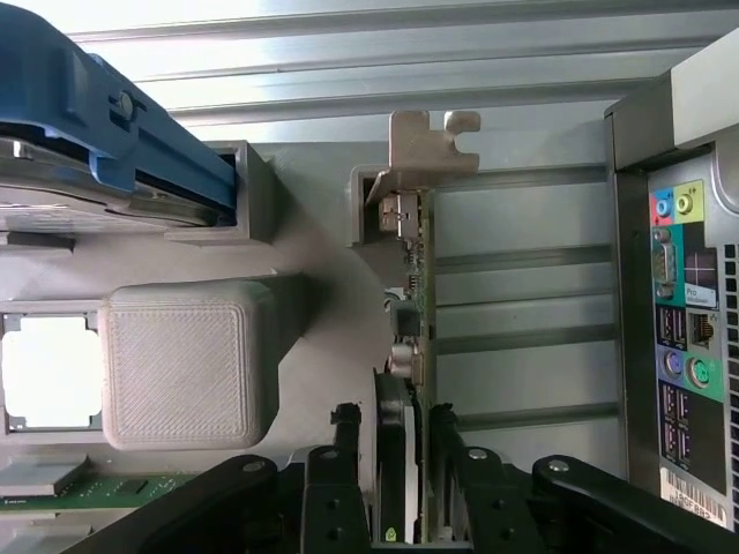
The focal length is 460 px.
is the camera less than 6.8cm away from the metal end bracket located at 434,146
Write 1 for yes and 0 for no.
0
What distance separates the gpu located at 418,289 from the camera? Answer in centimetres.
15.2cm
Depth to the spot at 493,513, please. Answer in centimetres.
8.0cm
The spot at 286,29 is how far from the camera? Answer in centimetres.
21.7cm
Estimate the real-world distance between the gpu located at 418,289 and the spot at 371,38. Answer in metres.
0.137m
